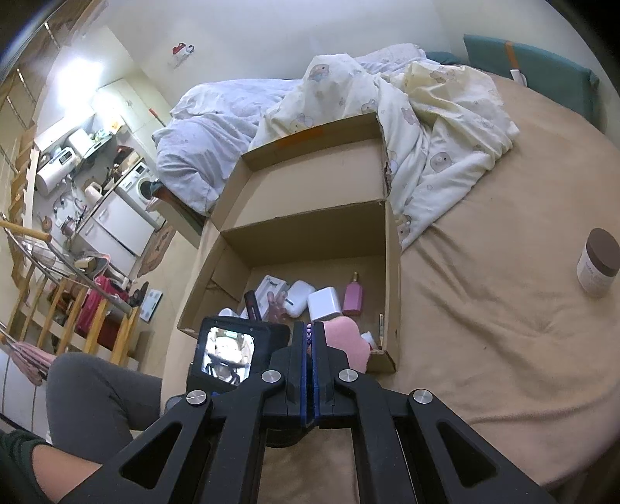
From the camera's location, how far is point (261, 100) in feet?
2.634

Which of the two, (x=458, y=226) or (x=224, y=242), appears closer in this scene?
(x=458, y=226)

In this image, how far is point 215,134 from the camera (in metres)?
0.649

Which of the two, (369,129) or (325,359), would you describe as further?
(369,129)

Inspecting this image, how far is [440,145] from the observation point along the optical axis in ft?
1.122

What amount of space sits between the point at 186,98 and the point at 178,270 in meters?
1.219

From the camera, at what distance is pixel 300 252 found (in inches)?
15.20

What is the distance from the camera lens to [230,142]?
2.187 feet

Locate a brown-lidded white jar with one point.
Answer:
[599, 262]

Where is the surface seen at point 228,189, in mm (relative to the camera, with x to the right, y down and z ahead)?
(-152, -150, 414)

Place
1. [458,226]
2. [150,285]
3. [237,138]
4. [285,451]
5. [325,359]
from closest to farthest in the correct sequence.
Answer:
[325,359] → [285,451] → [458,226] → [237,138] → [150,285]

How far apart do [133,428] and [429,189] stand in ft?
2.272

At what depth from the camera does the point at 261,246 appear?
393 millimetres

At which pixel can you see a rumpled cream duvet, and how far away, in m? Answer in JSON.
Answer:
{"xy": [422, 128], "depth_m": 0.382}

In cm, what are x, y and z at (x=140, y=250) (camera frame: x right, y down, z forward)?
(-195.8, -21.6, 227.2)

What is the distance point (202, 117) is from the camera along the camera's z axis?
67.3 centimetres

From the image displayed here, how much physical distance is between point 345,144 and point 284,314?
30.4cm

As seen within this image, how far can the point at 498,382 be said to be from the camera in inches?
6.66

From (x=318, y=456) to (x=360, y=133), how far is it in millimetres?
476
